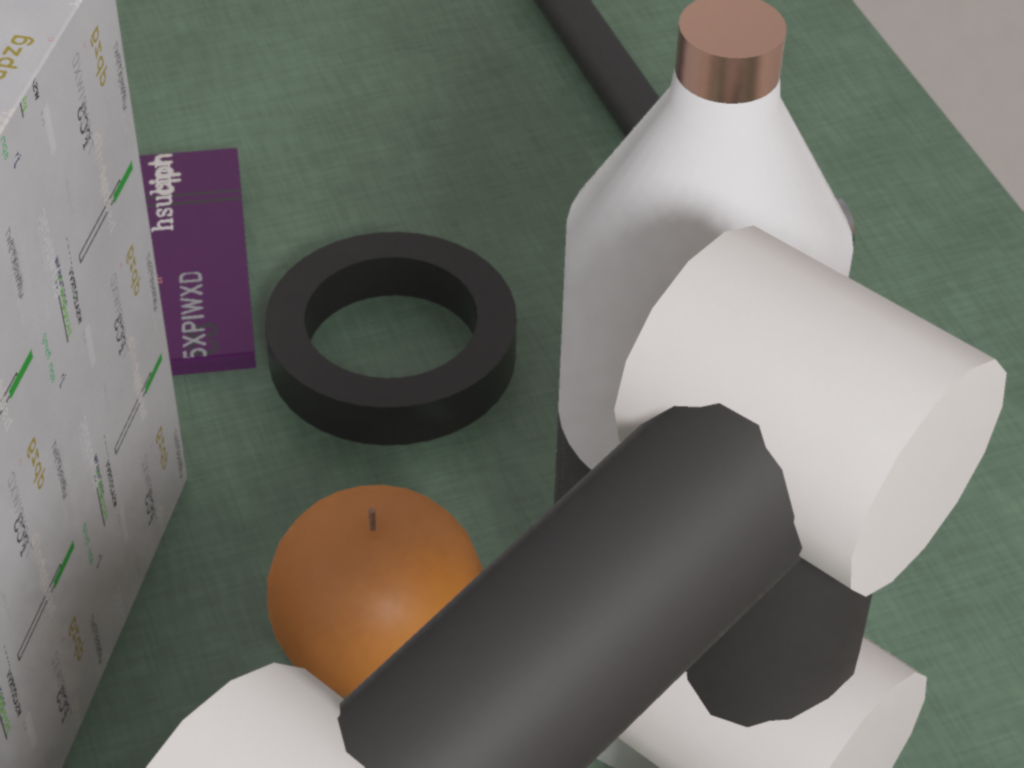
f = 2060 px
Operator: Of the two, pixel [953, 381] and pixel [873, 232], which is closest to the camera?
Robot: pixel [953, 381]
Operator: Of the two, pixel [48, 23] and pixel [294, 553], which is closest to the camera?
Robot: pixel [48, 23]
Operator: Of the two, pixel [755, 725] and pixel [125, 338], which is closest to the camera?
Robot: pixel [755, 725]
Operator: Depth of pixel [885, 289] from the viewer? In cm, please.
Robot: 95.5 cm
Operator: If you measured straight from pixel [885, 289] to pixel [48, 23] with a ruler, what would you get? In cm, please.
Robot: 44.6 cm
